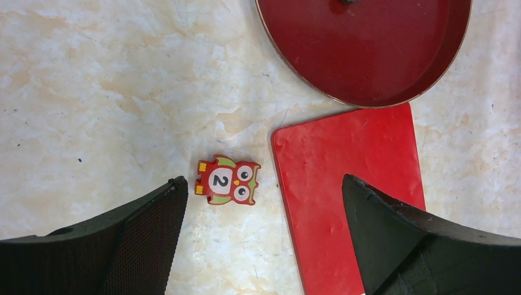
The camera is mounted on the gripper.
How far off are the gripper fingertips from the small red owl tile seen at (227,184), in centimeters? 15.3 cm
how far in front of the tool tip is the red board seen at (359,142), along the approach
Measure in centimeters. 14.7 cm
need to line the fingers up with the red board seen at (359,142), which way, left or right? Right
